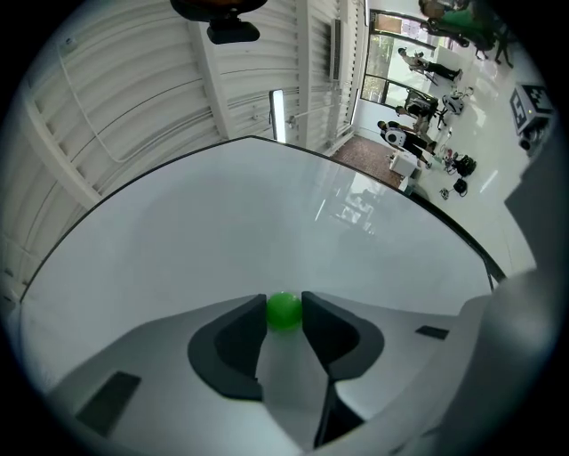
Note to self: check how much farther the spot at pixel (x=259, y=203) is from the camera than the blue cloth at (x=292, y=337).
No blue cloth in view.

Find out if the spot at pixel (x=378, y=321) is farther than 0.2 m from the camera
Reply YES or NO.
NO.

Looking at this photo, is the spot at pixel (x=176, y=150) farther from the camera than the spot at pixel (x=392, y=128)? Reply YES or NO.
NO.

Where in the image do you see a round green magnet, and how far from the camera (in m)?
(x=284, y=311), 0.097 m

